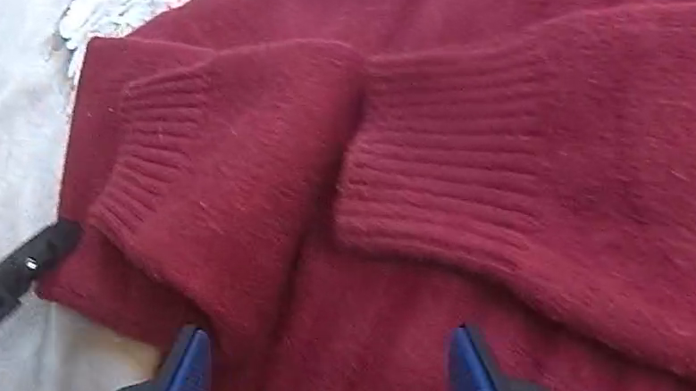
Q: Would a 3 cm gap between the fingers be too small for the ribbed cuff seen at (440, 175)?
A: Yes
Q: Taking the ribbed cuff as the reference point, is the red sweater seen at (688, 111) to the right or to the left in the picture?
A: right
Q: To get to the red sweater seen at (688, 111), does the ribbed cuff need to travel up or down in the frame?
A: up
